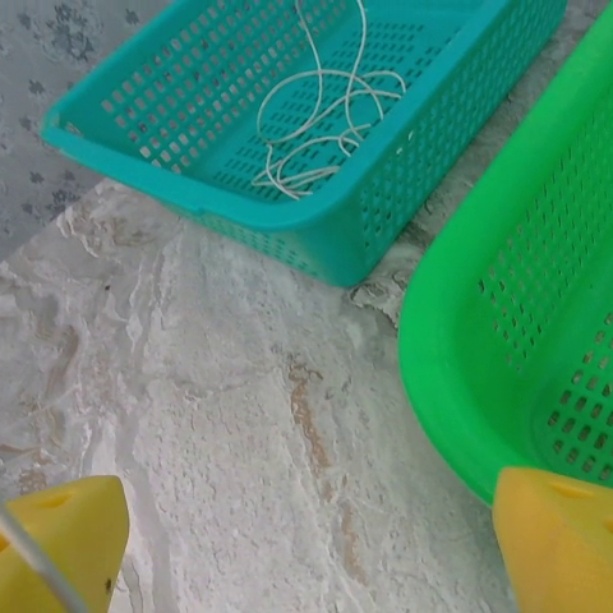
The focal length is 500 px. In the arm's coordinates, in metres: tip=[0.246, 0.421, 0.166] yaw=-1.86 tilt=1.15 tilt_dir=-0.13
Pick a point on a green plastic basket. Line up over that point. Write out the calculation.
Green plastic basket: at (556, 337)
Where the gripper would land: (429, 605)
Error right in the image ≈ 0.079 m
Error up in the image ≈ 0.103 m
Image right, in the arm's axes = (cos(yaw), sin(yaw)) = (cos(-1.86), sin(-1.86)) = (-0.285, -0.958)
Image up, in the arm's axes = (-sin(yaw), cos(yaw)) = (0.958, -0.285)
Move = error right × image right + error up × image up = 0.079 × (-0.285, -0.958) + 0.103 × (0.958, -0.285) = (0.076, -0.105) m
Target = tip + move = (0.246, 0.421) + (0.076, -0.105) = (0.322, 0.316) m
Length of the move = √(0.076² + (-0.105)²) = 0.130 m
Lined up before moving (within 0.02 m)? 0.130 ≥ 0.02, so no
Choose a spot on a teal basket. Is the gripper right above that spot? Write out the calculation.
Teal basket: at (158, 120)
Where the gripper would land: (429, 605)
Error right in the image ≈ -0.144 m
Error up in the image ≈ 0.326 m
Image right, in the arm's axes = (cos(yaw), sin(yaw)) = (cos(-1.86), sin(-1.86)) = (-0.285, -0.958)
Image up, in the arm's axes = (-sin(yaw), cos(yaw)) = (0.958, -0.285)
Move = error right × image right + error up × image up = -0.144 × (-0.285, -0.958) + 0.326 × (0.958, -0.285) = (0.353, 0.045) m
Target = tip + move = (0.246, 0.421) + (0.353, 0.045) = (0.599, 0.466) m
Length of the move = √(0.353² + 0.045²) = 0.356 m
Lined up (within 0.02 m)? 0.356 ≥ 0.02, so no
